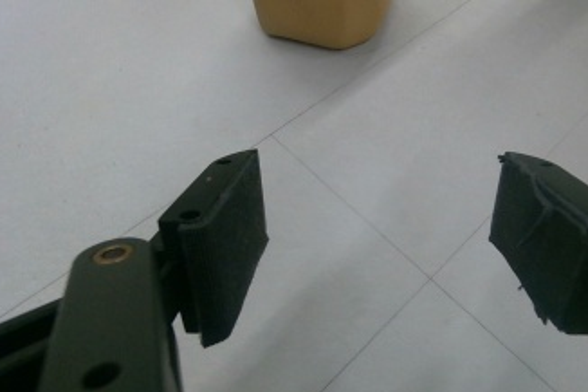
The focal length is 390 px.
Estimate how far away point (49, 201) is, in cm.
15.4
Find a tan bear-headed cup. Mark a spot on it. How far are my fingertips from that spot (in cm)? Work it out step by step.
Where the fingertips would meet: at (371, 200), depth ≈ 10.8 cm
Tan bear-headed cup: at (332, 24), depth ≈ 18.3 cm
Ahead = object depth − fingertip depth = 18.3 − 10.8 = 7.5 cm
Right of the fingertips ≈ -1.5 cm
Down from the fingertips ≈ -8.6 cm
Distance = √(ahead² + right² + down²) = √(7.5² + (-1.5)² + (-8.6)²) = 11.5 cm
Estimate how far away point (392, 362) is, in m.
0.129
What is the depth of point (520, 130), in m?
0.179
